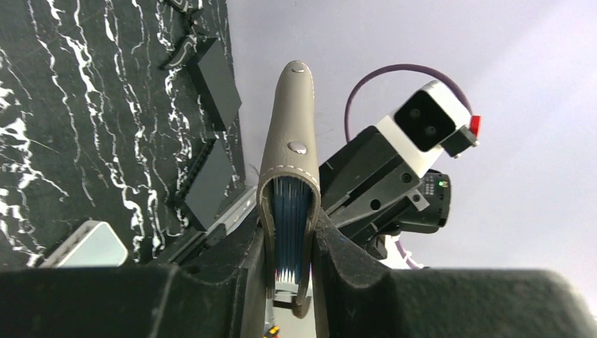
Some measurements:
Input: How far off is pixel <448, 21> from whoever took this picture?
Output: 24.2 inches.
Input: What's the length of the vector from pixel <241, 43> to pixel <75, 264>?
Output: 22.8 inches.
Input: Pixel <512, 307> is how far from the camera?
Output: 1.2 inches.
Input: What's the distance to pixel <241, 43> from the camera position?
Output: 29.2 inches.
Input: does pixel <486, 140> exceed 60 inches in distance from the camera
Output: Nope.
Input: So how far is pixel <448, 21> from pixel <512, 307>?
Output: 28.0 inches.
